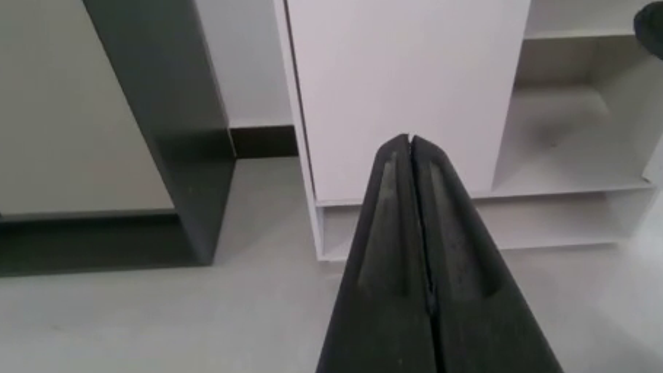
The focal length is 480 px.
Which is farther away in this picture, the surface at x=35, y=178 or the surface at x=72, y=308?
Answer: the surface at x=72, y=308
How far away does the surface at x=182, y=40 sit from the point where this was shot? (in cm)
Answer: ~63.8 cm
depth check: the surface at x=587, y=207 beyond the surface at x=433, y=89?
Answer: yes
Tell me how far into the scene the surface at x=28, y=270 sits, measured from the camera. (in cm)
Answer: ~70.3 cm
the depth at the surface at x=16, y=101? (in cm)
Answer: ~50.7 cm
